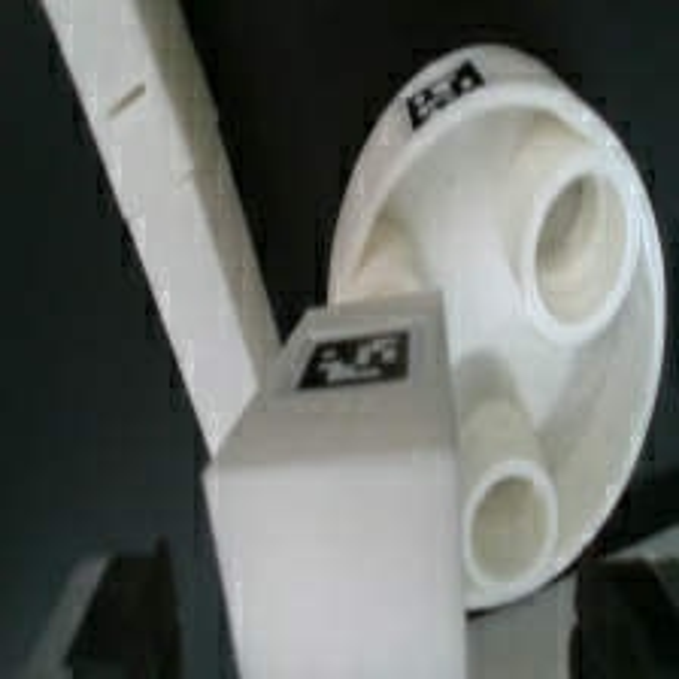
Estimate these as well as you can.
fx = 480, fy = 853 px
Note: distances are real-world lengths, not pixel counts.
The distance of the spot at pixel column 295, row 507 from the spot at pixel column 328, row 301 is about 100mm.
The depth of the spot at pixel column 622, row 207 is 133mm.
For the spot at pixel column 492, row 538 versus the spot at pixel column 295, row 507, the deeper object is the spot at pixel column 492, row 538.
